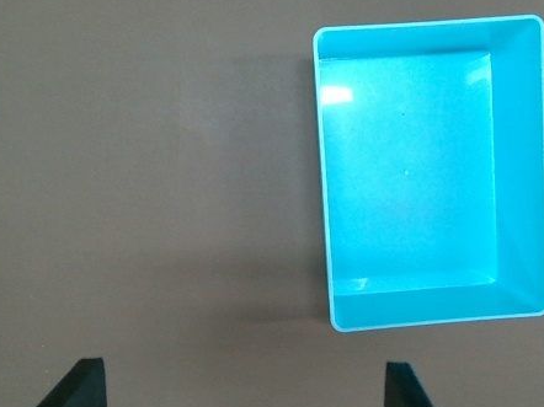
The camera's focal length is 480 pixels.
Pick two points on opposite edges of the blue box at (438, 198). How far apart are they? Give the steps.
Physical size ≈ 32.7 cm
Edges: (428, 22), (446, 320)
Size in the image = sqrt((446 - 428)^2 + (320 - 22)^2) = 299 px
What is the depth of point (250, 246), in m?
0.602
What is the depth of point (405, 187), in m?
0.602
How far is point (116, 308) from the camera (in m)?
0.604
